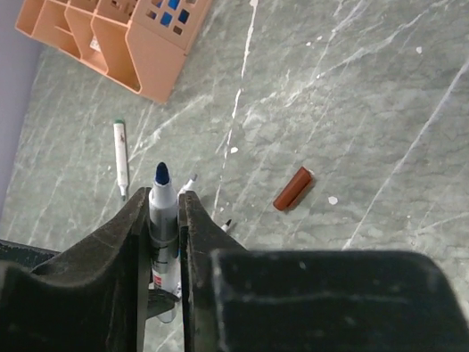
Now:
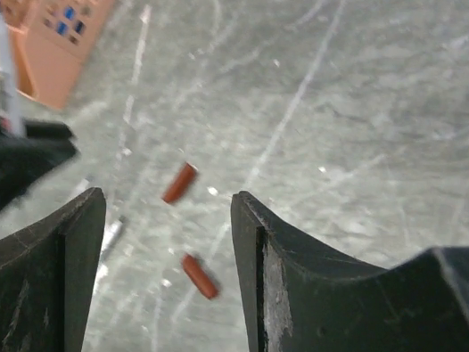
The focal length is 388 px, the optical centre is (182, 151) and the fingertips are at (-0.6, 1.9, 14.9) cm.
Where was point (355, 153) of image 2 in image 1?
out of view
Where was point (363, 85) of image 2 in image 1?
out of view
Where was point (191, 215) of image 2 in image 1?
[306, 225]
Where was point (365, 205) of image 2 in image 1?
out of view
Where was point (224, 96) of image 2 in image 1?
[348, 91]
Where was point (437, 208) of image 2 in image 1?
out of view
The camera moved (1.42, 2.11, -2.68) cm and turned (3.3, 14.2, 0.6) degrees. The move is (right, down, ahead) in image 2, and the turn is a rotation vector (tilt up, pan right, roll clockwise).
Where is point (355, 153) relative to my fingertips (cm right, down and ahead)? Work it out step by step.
Same point in image 1: out of view, so can't triangulate
Depth by eye ≈ 30.3 cm
Right of the camera = (x - centre x) × depth / focal length = (355 - 182) × 30.3 / 388 = 13.5 cm
Down from the camera = (y - centre y) × depth / focal length = (153 - 151) × 30.3 / 388 = 0.2 cm
From the fingertips = (right, down, depth) - fingertips = (13.5, 0.2, 30.3) - (-0.6, 1.9, 14.9) = (14.1, -1.7, 15.4) cm
Between the fingers? no
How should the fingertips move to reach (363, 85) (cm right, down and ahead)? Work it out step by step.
Same point in image 1: out of view, so can't triangulate
Depth by eye ≈ 31.3 cm
Right of the camera = (x - centre x) × depth / focal length = (363 - 182) × 31.3 / 388 = 14.6 cm
Down from the camera = (y - centre y) × depth / focal length = (85 - 151) × 31.3 / 388 = -5.3 cm
From the fingertips = (right, down, depth) - fingertips = (14.6, -5.3, 31.3) - (-0.6, 1.9, 14.9) = (15.2, -7.2, 16.4) cm
Between the fingers? no
